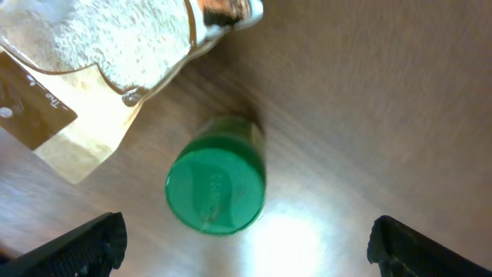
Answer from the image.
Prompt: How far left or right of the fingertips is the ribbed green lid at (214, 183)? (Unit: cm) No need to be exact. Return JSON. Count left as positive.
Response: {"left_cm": 2}

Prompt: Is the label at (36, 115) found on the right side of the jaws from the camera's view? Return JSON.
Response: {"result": false}

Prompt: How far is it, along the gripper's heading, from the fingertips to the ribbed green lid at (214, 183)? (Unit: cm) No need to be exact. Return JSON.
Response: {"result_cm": 6}

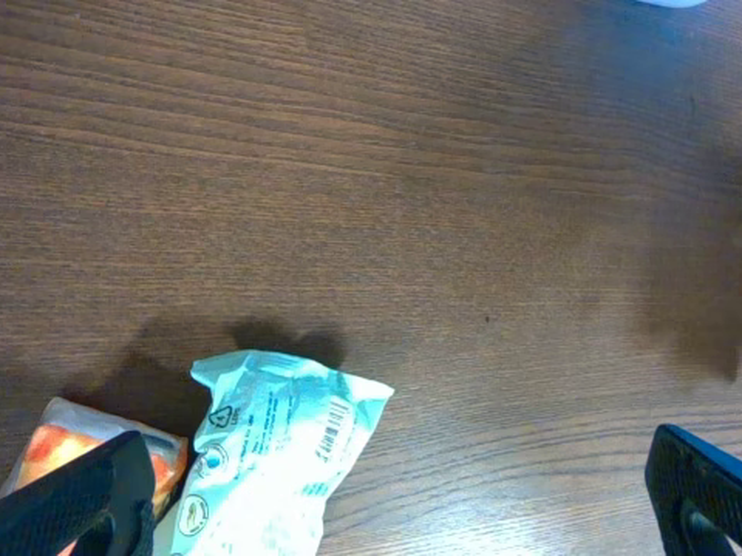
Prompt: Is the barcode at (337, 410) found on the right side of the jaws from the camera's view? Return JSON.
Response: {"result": false}

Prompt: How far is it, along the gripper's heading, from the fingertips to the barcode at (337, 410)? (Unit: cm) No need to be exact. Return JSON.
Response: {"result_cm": 8}

